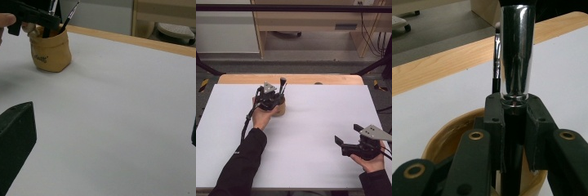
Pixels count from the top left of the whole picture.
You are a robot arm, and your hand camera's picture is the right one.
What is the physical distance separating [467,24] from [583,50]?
5.192ft

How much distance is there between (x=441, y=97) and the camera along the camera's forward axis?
23.9cm

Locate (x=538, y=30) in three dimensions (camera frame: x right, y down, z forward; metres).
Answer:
(0.112, -0.155, 0.404)

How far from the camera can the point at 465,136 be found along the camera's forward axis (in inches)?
2.85

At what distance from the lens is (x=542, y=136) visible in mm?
78

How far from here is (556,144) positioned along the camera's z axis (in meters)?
0.067

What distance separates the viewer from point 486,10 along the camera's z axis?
65.56 inches

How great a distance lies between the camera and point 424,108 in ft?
0.743

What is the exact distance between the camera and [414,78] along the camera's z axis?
0.294 meters

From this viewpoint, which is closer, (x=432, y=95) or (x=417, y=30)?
(x=432, y=95)

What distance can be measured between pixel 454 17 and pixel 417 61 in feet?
5.531

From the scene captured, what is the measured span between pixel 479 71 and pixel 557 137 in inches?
8.58

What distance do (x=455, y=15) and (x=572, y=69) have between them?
1815 millimetres

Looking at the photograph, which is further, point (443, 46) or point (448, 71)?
point (443, 46)

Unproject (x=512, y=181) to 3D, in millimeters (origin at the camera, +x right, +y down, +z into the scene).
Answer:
(12, 44, 92)

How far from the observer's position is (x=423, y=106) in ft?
0.752

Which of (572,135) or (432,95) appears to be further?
(432,95)

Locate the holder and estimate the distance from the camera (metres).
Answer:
(446, 135), 0.106 metres
